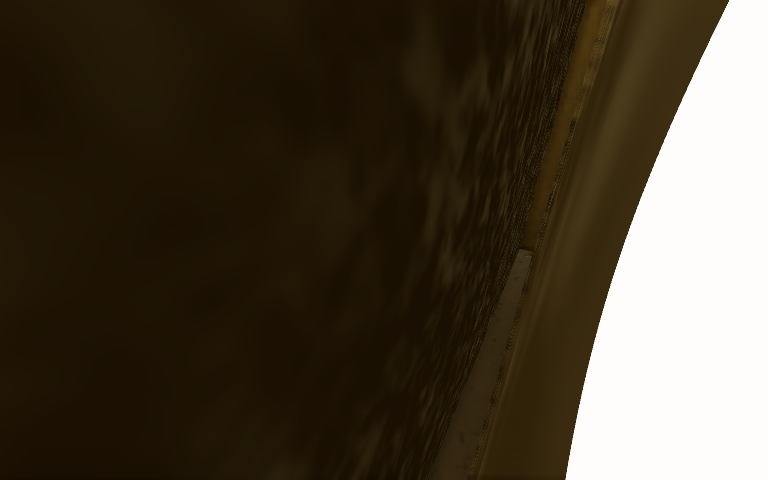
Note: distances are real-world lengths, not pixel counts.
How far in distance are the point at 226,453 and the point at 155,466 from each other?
0.026 m

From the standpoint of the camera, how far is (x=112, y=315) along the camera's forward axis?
0.061 metres

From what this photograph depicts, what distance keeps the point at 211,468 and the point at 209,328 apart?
0.055 meters

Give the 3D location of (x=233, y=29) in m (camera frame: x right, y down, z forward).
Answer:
(-0.037, -0.052, 0.067)

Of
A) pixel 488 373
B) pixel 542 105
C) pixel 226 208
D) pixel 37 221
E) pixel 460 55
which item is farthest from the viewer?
pixel 488 373

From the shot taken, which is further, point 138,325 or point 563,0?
point 563,0

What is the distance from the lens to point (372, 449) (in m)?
0.241

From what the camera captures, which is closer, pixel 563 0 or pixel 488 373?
pixel 563 0

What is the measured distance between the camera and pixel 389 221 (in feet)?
0.531

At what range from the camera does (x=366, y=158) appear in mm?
127

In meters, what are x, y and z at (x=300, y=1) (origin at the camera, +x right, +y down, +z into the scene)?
(-0.024, -0.070, 0.080)

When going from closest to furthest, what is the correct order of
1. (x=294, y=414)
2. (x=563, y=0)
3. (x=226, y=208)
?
(x=226, y=208) → (x=294, y=414) → (x=563, y=0)

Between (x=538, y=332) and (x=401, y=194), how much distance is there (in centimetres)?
12.9

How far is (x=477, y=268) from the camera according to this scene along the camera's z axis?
0.493 meters

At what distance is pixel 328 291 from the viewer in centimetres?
12.8

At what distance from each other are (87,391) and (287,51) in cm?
9.9

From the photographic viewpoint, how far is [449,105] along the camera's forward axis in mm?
195

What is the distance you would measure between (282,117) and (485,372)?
1.057 metres

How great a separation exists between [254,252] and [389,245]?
9.3 cm

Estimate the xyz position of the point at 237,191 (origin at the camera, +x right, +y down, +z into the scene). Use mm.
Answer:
(-42, -14, 79)

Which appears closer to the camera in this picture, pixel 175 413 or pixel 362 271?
pixel 175 413

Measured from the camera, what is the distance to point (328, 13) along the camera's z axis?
0.294 ft

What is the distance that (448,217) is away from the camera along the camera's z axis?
0.859 feet
